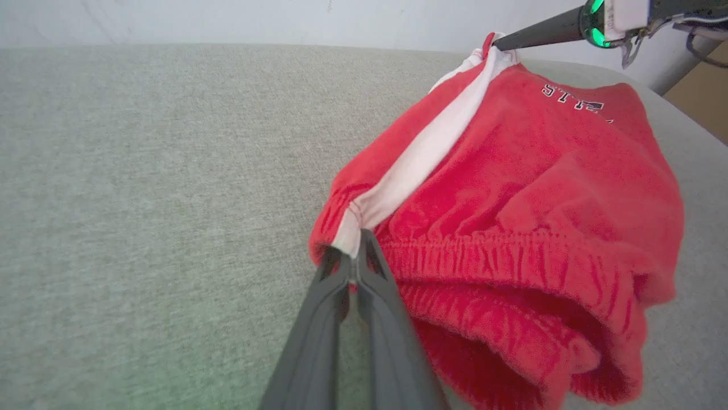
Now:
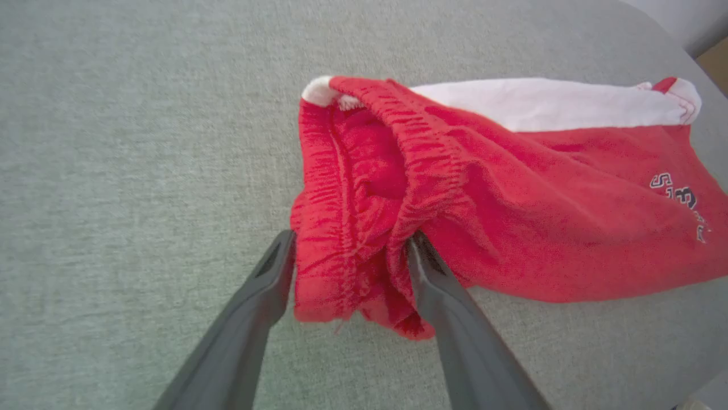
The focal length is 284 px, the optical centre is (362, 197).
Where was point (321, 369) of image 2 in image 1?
out of view
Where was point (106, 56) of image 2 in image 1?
[84, 345]
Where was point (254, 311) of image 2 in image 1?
on the gripper
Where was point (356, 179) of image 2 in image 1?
moved
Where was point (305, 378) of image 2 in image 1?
out of view
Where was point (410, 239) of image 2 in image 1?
moved
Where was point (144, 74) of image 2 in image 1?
[152, 375]
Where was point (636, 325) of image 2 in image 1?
out of view
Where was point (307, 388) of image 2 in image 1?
out of view
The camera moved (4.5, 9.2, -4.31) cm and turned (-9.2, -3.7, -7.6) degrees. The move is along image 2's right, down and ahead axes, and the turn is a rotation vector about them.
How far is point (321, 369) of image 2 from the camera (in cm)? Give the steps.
Match in image 1: out of view, so can't triangulate
Estimated depth ≈ 11.3 cm
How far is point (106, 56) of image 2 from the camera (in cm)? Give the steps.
Match in image 1: (84, 345)
Lens distortion: too large to triangulate
Estimated depth ≈ 13.6 cm
